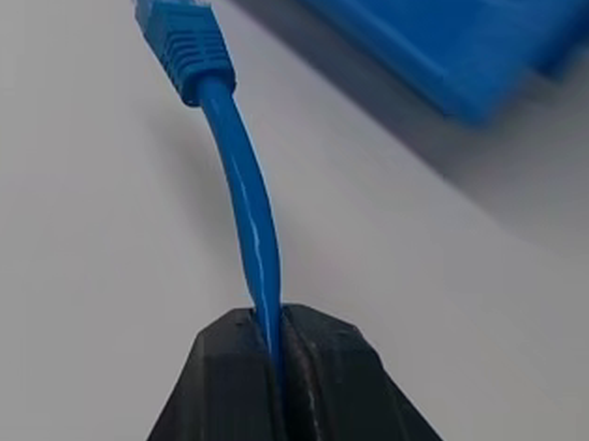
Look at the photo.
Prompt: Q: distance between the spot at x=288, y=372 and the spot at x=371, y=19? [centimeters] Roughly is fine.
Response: Around 14 centimeters.

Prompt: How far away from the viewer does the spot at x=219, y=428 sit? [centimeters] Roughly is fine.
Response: It's 7 centimeters away.

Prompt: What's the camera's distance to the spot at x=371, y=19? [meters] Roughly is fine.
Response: Approximately 0.20 meters.

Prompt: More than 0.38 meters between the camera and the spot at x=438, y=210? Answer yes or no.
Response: No

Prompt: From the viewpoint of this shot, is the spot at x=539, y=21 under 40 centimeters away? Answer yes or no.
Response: Yes

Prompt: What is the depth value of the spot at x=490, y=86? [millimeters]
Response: 191 millimeters.

